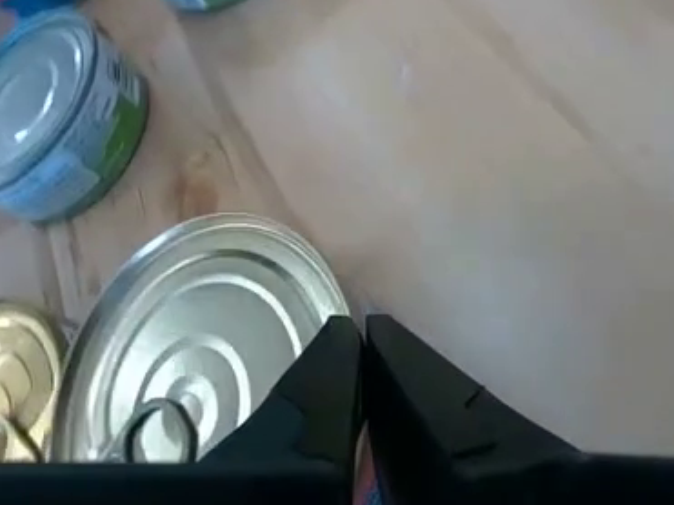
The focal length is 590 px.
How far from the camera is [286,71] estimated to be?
0.21m

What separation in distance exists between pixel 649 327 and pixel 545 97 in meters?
0.07

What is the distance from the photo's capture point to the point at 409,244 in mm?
166

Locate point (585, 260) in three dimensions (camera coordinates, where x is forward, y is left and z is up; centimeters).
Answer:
(14.4, -6.0, -0.2)

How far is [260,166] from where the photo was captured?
0.659ft

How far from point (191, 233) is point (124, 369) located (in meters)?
0.04

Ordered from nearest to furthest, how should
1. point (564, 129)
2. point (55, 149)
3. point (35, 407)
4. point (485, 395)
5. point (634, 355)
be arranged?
1. point (485, 395)
2. point (634, 355)
3. point (564, 129)
4. point (35, 407)
5. point (55, 149)

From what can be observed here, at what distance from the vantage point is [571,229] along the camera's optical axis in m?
0.15

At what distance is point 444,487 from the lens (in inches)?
2.41

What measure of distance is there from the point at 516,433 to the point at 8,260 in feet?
0.79

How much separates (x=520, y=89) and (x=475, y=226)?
0.141 feet

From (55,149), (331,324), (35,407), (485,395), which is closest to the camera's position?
(485,395)

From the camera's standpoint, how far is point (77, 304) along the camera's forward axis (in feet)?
0.70

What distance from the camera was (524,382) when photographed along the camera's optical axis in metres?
0.14

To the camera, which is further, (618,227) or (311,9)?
(311,9)

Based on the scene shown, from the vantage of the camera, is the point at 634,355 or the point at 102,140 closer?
the point at 634,355

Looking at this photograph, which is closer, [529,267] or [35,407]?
[529,267]

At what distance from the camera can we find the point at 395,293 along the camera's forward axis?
0.16m

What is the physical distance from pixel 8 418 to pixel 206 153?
0.11m

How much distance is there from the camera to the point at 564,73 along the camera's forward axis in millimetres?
165

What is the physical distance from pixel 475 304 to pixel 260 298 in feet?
0.18

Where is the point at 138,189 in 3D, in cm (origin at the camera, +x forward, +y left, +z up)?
(22.4, 7.6, 2.4)

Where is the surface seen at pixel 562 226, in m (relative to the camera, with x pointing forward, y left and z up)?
(0.150, -0.056, 0.007)
